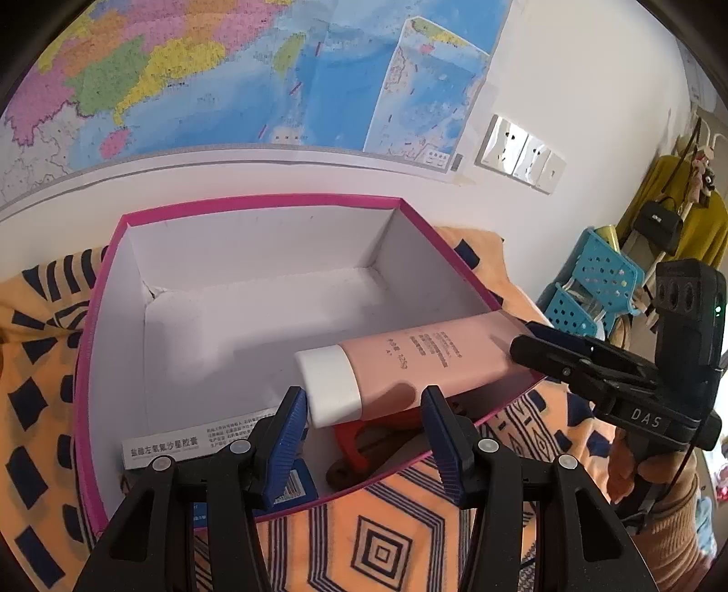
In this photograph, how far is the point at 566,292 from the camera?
687mm

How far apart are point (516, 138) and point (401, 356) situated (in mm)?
385

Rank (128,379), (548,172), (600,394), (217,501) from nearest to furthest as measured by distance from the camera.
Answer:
(217,501) → (600,394) → (128,379) → (548,172)

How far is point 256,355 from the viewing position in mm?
231

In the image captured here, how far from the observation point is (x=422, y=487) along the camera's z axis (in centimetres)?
19.2

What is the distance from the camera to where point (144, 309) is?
0.214 meters

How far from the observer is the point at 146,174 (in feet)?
0.588

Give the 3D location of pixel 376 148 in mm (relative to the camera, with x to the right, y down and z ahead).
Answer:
(13, -188, 269)

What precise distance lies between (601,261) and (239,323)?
865 mm

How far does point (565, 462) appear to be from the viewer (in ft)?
0.198

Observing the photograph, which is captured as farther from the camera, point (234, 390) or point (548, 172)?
point (548, 172)

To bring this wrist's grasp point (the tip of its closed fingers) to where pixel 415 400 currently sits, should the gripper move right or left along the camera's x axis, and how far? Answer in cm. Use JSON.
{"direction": "right", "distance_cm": 2.7}

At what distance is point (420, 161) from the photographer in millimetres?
300

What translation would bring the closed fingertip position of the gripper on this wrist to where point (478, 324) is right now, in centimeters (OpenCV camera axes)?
(7.5, -3.2, 4.4)

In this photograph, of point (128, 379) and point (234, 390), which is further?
point (234, 390)

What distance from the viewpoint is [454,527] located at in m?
0.171

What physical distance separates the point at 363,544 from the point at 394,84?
405 millimetres

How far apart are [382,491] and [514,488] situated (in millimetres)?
157

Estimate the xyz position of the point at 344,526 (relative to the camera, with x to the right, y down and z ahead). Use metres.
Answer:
(-0.015, 0.146, 0.159)

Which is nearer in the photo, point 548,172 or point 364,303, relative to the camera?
point 364,303

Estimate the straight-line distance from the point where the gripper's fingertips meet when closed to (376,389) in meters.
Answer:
0.006

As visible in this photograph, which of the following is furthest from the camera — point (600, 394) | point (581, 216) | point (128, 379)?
point (581, 216)

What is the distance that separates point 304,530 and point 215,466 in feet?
0.437

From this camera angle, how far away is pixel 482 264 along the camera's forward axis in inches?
16.41

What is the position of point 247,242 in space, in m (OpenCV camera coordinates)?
(-0.111, -0.073, 0.243)

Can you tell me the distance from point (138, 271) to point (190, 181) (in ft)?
0.327

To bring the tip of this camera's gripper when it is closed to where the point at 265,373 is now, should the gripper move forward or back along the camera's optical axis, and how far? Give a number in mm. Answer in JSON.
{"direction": "forward", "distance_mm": 94}
